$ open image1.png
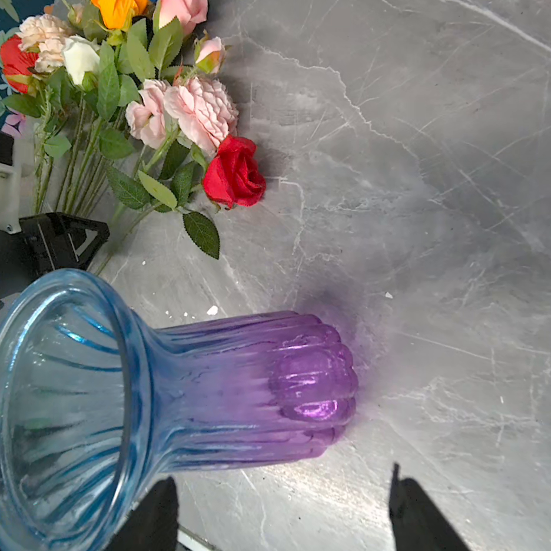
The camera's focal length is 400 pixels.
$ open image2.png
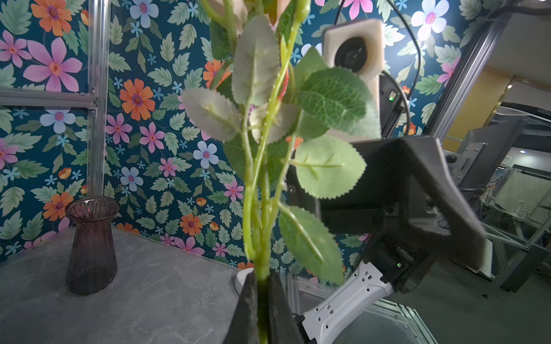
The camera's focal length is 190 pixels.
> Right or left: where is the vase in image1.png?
left
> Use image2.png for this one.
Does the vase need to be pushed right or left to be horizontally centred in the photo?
right
